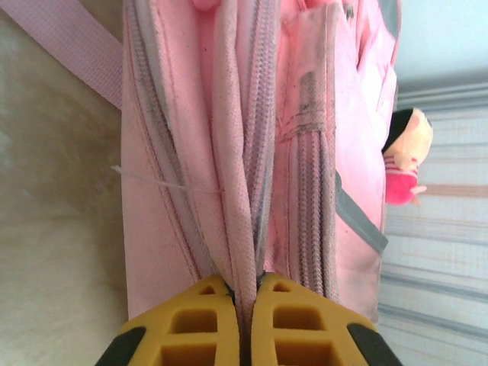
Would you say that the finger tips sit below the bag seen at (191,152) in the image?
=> yes
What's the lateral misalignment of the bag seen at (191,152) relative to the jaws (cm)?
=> 1.4 cm to the left
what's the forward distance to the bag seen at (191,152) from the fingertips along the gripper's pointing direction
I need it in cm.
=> 0.7 cm
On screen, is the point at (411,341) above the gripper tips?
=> no
